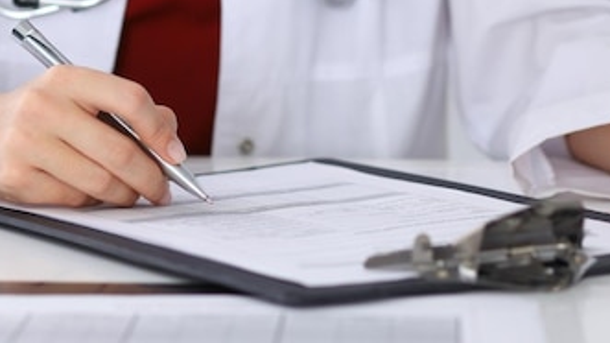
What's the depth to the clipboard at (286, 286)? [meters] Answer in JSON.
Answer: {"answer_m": 1.13}
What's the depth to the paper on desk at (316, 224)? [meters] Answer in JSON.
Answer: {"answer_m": 1.26}
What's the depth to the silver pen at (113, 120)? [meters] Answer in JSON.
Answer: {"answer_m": 1.34}
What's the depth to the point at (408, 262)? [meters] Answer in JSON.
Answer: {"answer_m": 1.16}
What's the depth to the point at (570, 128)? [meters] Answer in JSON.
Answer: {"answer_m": 1.50}
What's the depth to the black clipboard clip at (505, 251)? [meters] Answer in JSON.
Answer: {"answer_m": 1.16}
